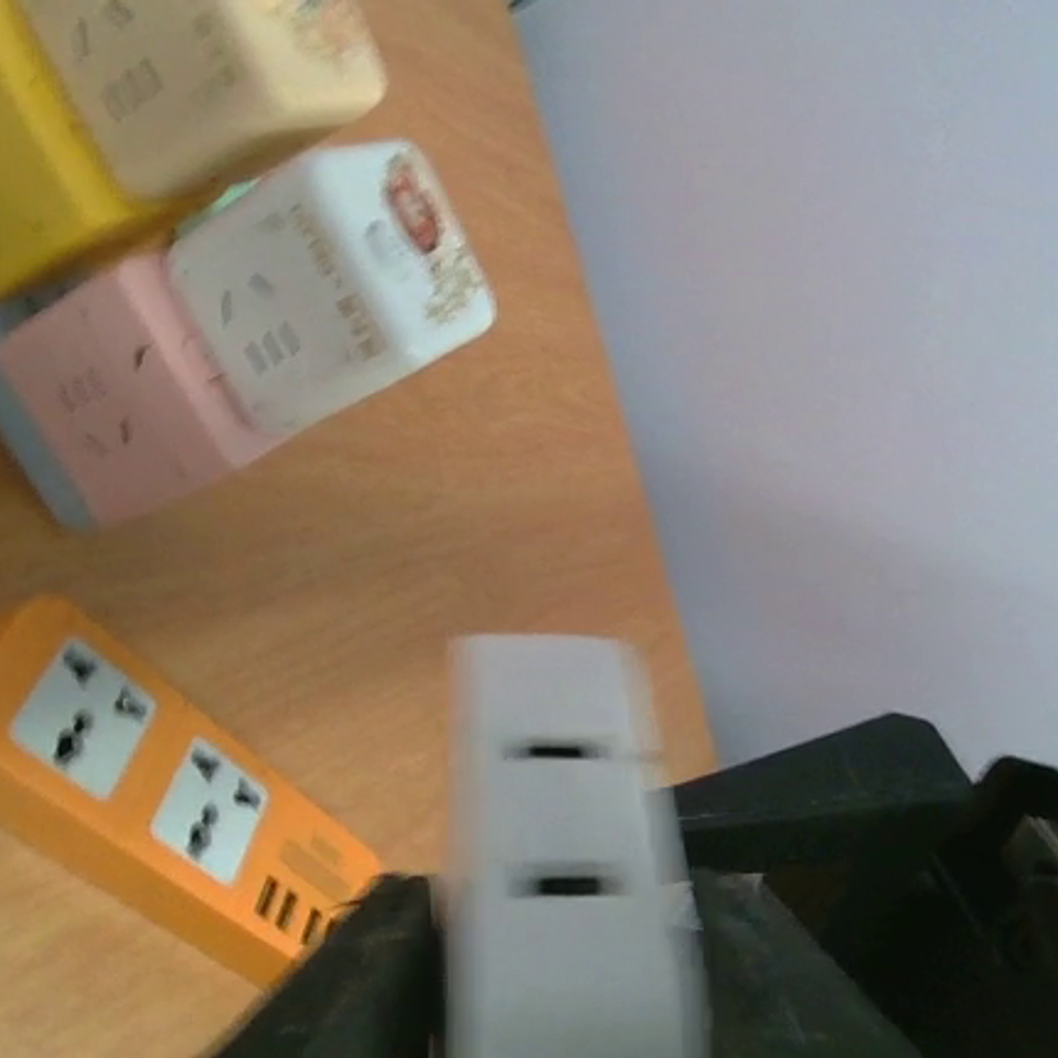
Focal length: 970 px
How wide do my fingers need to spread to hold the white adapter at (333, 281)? 0.075 meters
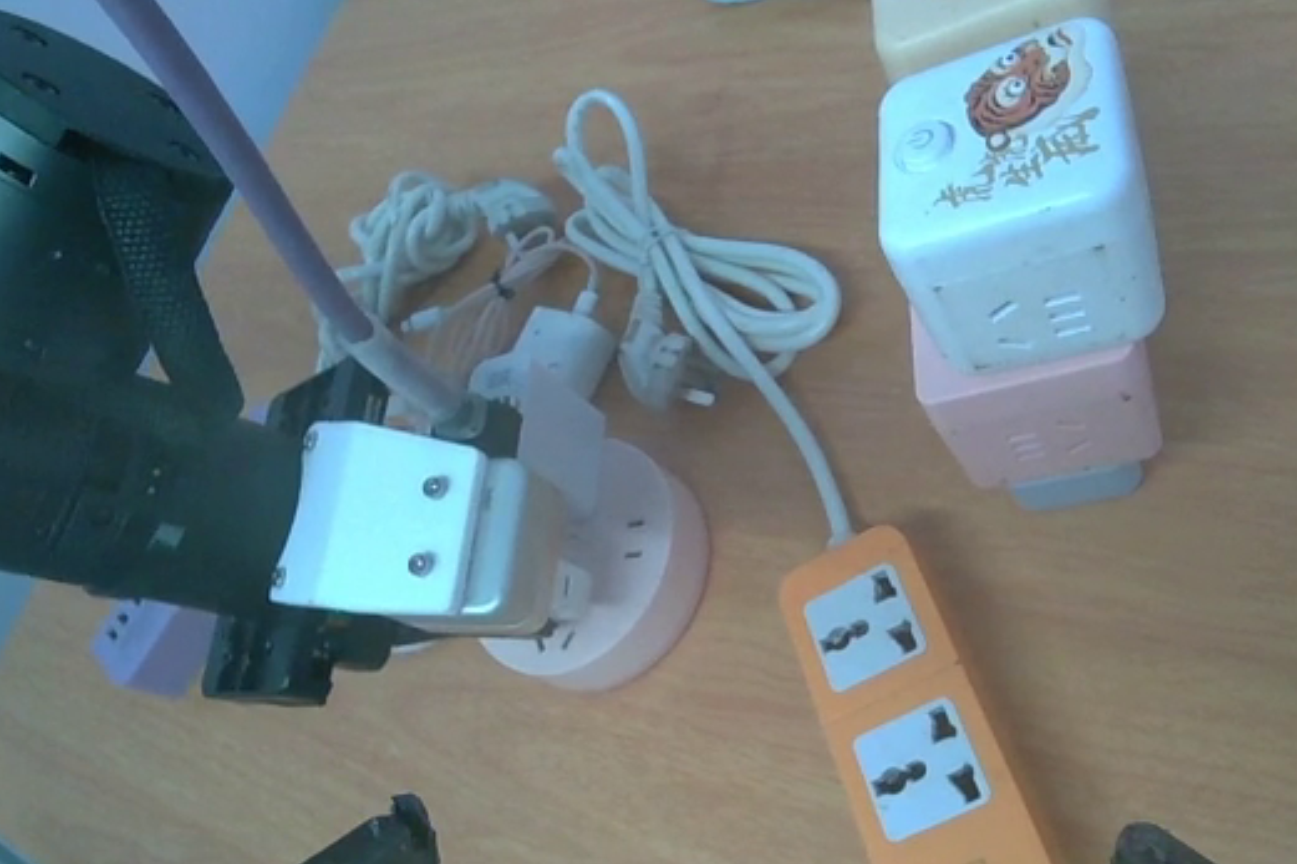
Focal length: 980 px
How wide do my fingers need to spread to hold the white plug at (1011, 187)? 0.056 meters
